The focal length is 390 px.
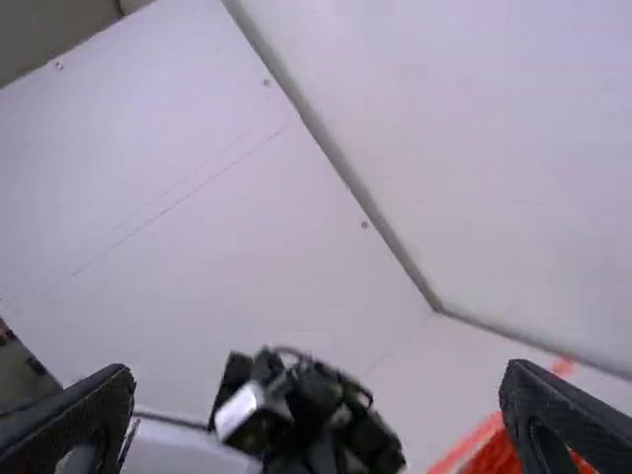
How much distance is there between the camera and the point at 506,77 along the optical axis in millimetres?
444

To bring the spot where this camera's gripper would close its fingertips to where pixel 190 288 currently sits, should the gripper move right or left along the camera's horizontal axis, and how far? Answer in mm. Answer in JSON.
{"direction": "left", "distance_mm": 283}

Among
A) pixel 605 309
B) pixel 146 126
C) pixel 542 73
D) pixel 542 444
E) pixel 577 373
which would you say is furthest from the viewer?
pixel 146 126

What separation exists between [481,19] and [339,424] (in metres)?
0.44

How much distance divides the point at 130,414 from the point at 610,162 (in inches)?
18.69

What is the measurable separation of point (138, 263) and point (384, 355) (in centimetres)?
62.0

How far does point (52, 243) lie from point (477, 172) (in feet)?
2.70

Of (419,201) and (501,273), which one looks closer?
(501,273)

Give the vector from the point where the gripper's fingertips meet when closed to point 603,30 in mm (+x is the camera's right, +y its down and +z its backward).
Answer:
(248, -219, -239)

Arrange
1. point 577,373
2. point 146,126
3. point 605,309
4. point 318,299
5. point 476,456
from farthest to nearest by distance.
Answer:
1. point 318,299
2. point 146,126
3. point 577,373
4. point 476,456
5. point 605,309

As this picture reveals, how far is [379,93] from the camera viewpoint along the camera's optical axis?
67.0 centimetres

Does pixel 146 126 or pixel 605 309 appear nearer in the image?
pixel 605 309

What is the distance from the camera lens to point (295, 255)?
91.9 cm

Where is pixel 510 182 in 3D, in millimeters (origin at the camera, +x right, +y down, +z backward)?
(268, -83, -535)

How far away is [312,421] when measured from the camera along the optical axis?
295 millimetres

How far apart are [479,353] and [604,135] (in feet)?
1.70

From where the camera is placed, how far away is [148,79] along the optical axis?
828mm

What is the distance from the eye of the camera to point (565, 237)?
0.51m

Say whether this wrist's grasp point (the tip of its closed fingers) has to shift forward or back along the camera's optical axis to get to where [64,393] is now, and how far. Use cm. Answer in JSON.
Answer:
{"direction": "back", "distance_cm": 2.0}

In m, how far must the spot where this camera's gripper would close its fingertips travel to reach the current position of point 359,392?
0.28

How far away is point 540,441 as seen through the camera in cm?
8.1

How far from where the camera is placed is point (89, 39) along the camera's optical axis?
31.46 inches

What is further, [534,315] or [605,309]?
[534,315]

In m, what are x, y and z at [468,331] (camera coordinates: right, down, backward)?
(0.338, 0.200, -0.862)

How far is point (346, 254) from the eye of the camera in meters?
0.95

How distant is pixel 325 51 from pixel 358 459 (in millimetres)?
690

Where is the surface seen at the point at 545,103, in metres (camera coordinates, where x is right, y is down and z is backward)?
(0.250, -0.152, -0.420)
